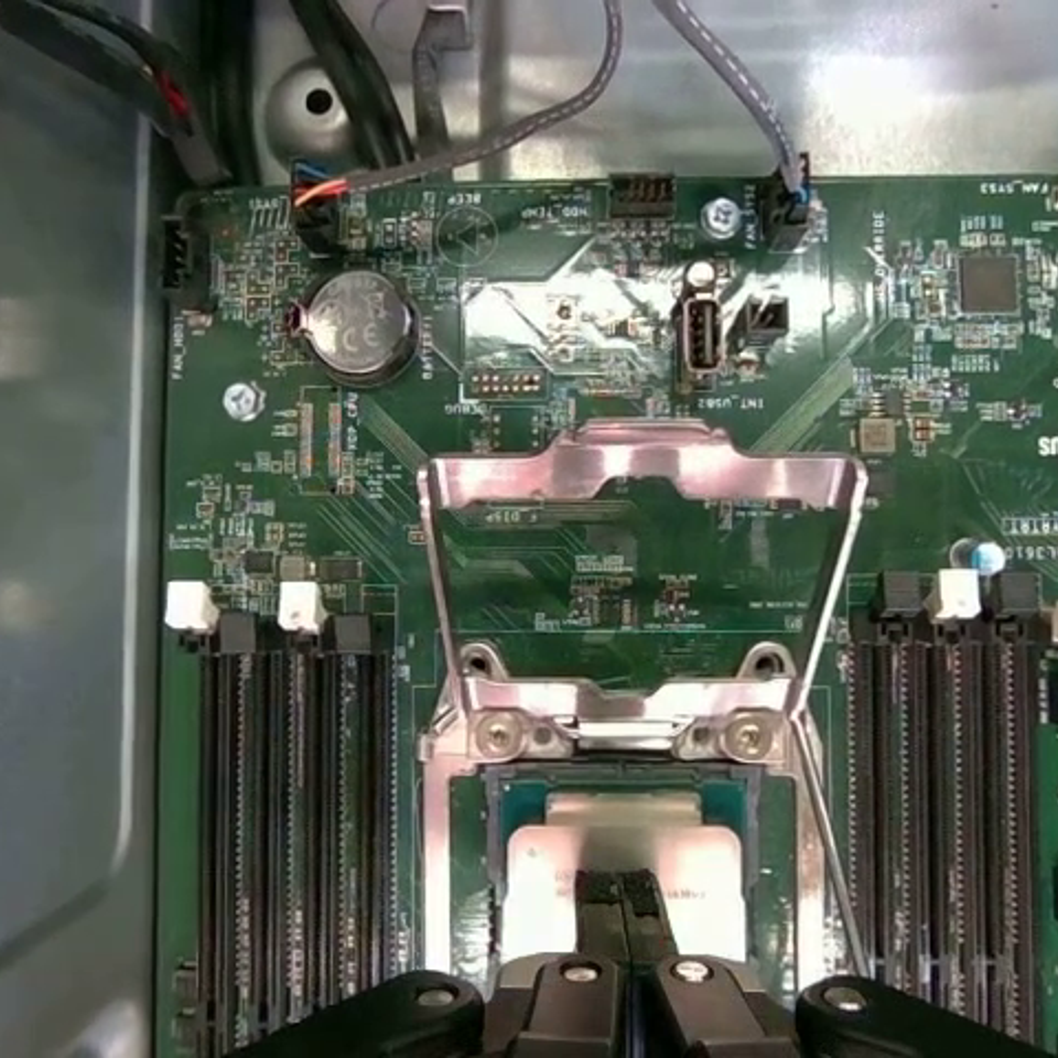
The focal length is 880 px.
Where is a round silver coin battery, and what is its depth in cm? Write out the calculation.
Location: (362, 325)
Opposite edges: (322, 282), (400, 371)
Size in the image = √((400 − 322)² + (371 − 282)²) = 118 px
True size ≈ 2.3 cm
Distance = focal length × true size / size in the image = 880 × 2.3 / 118 = 17.2 cm
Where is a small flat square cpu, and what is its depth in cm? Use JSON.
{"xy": [618, 836], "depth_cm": 15.9}
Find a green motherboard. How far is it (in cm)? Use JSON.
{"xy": [909, 395], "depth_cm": 16.9}
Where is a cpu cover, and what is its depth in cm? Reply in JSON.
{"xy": [642, 450], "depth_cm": 11.5}
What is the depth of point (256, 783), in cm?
16.7
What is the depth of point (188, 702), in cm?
16.8
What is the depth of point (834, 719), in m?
0.17
